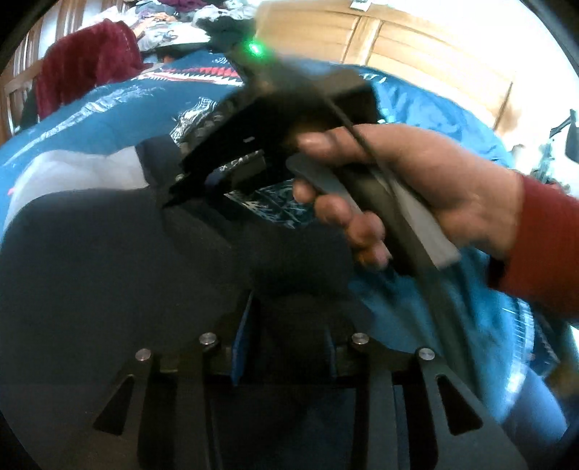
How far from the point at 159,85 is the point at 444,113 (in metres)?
0.800

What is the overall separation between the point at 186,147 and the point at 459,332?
254 mm

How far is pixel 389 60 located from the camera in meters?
0.615

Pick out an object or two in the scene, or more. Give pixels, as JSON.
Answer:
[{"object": "red sleeve", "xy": [543, 253]}]

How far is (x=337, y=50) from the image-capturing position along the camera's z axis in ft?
2.342

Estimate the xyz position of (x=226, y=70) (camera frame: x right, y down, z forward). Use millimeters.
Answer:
(-205, -548, 551)

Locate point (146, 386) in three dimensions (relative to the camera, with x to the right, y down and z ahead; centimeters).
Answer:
(-4.6, 4.7, 4.8)

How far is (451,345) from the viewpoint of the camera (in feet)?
0.444

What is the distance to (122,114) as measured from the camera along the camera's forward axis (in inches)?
12.22

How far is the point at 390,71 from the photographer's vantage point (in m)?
0.638

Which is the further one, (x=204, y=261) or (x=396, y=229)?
(x=204, y=261)

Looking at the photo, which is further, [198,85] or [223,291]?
[198,85]

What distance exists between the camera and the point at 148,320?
108 millimetres

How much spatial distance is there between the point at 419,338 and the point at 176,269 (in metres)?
0.184

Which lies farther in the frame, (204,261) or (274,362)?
(204,261)

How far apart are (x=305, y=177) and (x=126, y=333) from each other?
0.469ft

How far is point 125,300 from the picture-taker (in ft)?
0.359

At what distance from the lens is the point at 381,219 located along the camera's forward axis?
0.112 m
